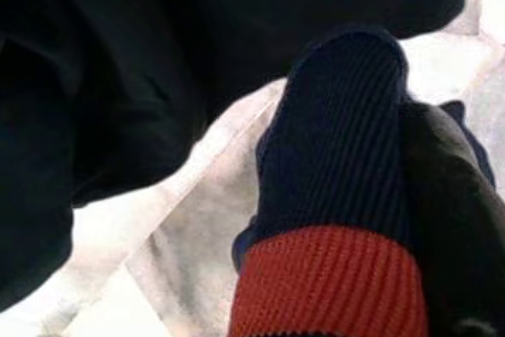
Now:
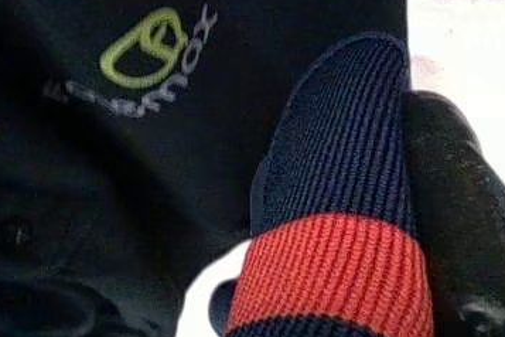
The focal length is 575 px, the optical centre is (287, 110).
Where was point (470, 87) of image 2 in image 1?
out of view
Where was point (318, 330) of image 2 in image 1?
on the gripper
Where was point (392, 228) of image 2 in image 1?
on the gripper
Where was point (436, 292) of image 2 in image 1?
on the gripper
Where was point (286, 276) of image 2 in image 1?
on the gripper
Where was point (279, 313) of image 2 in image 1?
on the gripper
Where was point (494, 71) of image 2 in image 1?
out of view
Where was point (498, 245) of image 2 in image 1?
on the gripper
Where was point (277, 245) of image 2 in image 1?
on the gripper
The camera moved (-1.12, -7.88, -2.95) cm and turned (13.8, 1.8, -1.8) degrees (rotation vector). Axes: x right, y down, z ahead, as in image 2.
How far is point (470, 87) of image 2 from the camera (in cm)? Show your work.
Same point in image 1: out of view, so can't triangulate
Depth: about 82.6 cm
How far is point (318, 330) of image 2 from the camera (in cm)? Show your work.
Same point in image 1: it moves with the camera, so can't triangulate
Depth: about 5.4 cm
